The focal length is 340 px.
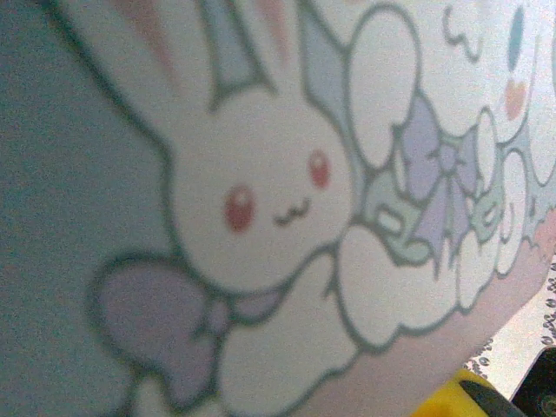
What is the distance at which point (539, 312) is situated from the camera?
54.4 cm

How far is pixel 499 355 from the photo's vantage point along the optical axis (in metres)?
0.554

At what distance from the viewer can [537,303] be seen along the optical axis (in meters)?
0.548

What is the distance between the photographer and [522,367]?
0.535m

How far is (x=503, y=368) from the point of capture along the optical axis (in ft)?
1.795
